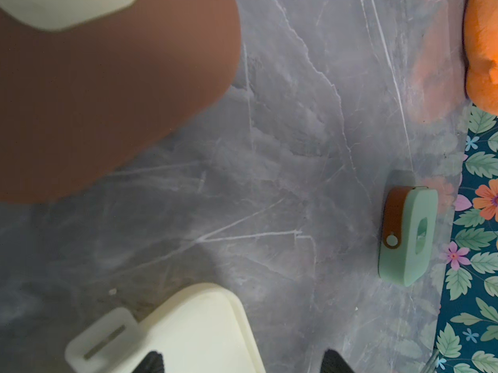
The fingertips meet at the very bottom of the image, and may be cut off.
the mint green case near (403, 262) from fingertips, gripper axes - right by 17.3 centimeters, down by 8.9 centimeters and forward by 17.6 centimeters
